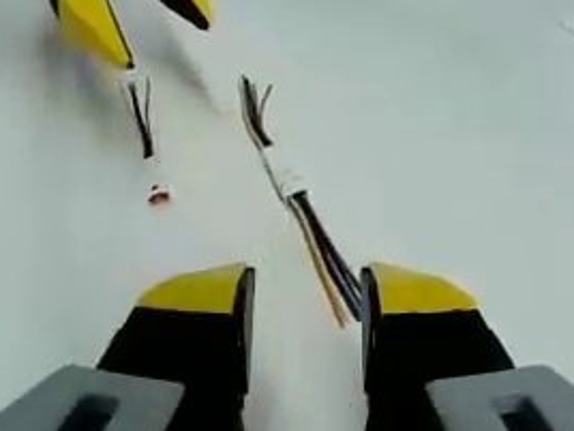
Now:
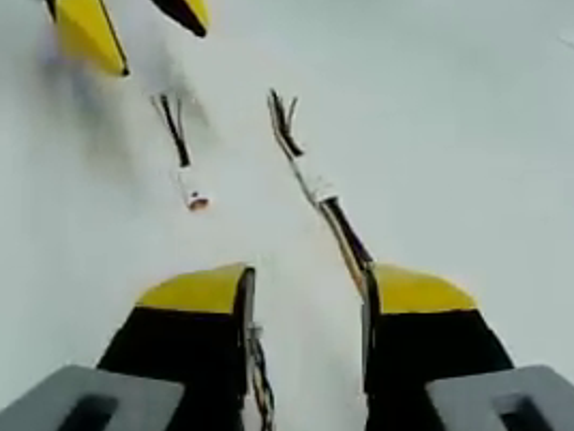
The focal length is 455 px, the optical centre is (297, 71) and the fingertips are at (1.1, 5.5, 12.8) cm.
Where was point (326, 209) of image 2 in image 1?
[294, 203]
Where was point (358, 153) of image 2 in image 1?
[343, 142]
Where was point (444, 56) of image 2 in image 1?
[434, 43]
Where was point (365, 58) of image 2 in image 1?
[349, 45]
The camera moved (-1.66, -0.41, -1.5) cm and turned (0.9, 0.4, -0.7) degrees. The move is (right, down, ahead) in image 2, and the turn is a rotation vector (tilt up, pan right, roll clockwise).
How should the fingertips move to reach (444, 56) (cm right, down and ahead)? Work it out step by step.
In image 1: (434, 43)
Lens distortion: too large to triangulate
Depth ≈ 35.3 cm
Right of the camera ≈ 11.8 cm
Down from the camera ≈ -1.2 cm
From the fingertips = (right, down, depth) - fingertips = (11.8, -1.2, 35.3) - (1.1, 5.5, 12.8) = (10.7, -6.7, 22.5) cm
Between the fingers? no
